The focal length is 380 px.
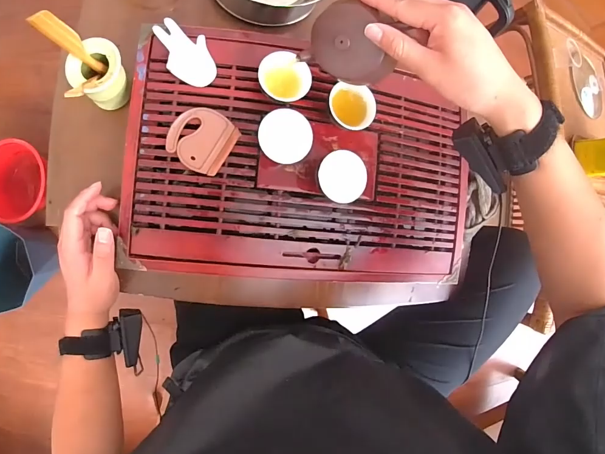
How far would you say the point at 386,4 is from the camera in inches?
10.36

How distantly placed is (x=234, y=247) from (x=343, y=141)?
6.68 inches

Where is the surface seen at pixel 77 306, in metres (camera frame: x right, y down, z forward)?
(-0.233, 0.088, 0.338)

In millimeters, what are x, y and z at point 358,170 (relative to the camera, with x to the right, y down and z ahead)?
(59, -57, 381)

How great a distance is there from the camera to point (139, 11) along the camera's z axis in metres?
0.40

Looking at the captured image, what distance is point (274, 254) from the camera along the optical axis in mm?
408

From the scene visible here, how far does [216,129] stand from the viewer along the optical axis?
0.37 meters

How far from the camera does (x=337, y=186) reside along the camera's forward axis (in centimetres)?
37.7

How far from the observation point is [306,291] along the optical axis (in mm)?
471

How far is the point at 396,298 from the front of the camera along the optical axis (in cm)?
51.9

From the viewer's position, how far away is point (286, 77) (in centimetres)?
37.3

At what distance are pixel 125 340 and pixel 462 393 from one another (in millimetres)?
1574

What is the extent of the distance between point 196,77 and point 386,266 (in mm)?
308

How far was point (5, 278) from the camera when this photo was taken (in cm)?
77.9

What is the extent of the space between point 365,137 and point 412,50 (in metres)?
0.17

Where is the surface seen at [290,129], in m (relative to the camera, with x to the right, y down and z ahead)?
(-0.010, -0.094, 0.354)
